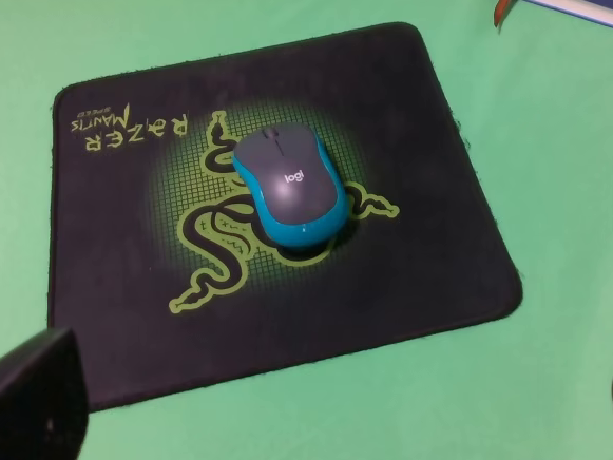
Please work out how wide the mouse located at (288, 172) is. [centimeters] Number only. 5.1
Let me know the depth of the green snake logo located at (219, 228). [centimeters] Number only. 39.2
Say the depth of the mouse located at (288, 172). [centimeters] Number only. 36.7
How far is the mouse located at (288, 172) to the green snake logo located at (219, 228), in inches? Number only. 2.4
